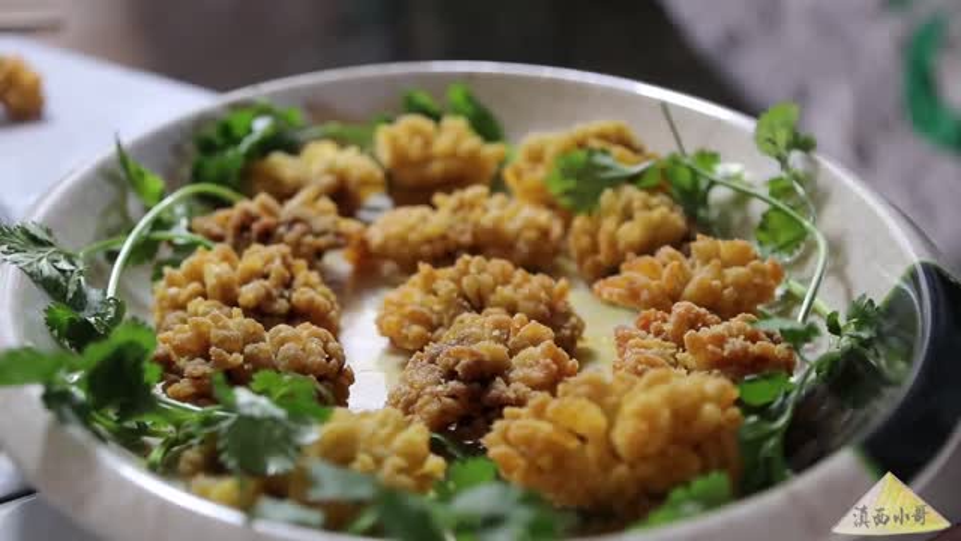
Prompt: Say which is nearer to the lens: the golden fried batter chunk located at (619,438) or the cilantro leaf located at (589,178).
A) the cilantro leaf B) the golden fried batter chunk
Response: B

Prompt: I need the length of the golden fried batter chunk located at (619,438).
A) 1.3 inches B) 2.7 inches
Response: B

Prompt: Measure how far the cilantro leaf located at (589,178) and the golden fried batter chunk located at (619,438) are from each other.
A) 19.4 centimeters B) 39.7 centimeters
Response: A

